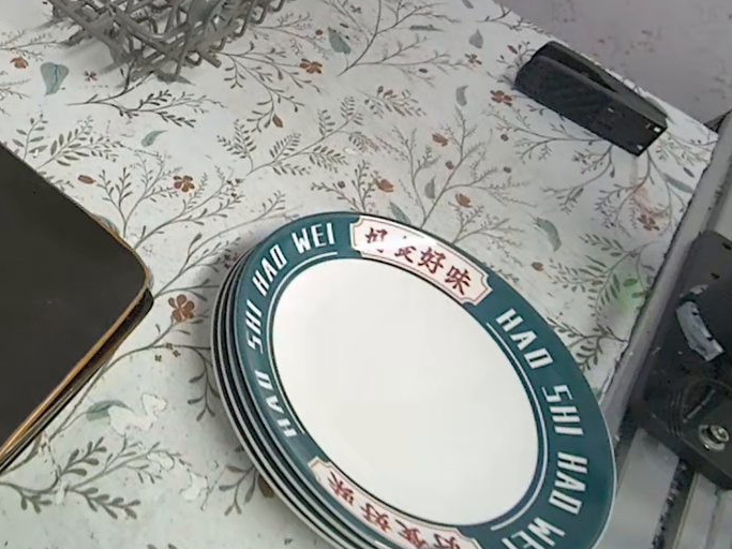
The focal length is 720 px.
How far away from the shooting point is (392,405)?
0.402 m

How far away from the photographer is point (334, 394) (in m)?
0.387

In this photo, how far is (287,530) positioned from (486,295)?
17.4cm

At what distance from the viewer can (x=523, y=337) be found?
44.9 centimetres

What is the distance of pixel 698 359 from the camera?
0.532 m

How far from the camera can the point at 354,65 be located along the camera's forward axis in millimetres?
601

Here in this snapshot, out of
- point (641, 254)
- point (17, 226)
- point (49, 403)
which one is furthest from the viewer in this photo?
point (641, 254)

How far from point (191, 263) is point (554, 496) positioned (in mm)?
196

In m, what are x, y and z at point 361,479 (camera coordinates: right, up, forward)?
(-0.006, -0.085, 0.358)

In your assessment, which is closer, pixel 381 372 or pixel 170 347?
pixel 170 347

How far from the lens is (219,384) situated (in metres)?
0.348

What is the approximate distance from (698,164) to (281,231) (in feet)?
1.419

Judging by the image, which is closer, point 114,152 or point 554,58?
point 114,152

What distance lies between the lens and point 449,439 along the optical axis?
1.328 ft

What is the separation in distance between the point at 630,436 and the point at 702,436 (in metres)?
0.032

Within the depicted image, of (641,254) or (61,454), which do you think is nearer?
(61,454)

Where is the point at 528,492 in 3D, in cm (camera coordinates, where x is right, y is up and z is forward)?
(6.4, -9.0, 39.3)

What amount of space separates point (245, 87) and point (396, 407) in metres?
0.242

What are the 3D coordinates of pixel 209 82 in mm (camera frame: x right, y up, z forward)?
(-107, 128, 510)

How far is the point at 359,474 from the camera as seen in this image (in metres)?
0.362

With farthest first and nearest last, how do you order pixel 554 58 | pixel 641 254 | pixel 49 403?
pixel 554 58
pixel 641 254
pixel 49 403

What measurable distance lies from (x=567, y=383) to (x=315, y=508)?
164mm

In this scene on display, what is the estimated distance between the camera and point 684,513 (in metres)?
0.470
